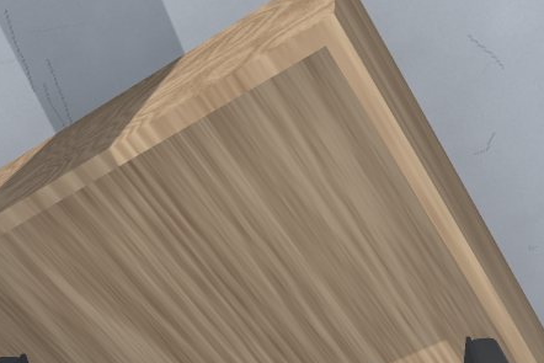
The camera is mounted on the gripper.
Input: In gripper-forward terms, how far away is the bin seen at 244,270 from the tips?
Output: Approx. 0.068 m.
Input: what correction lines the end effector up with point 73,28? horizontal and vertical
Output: Left 0.056 m, up 0.062 m.
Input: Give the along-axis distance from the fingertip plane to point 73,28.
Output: Approx. 0.074 m.
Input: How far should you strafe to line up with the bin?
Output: Left 0.009 m.
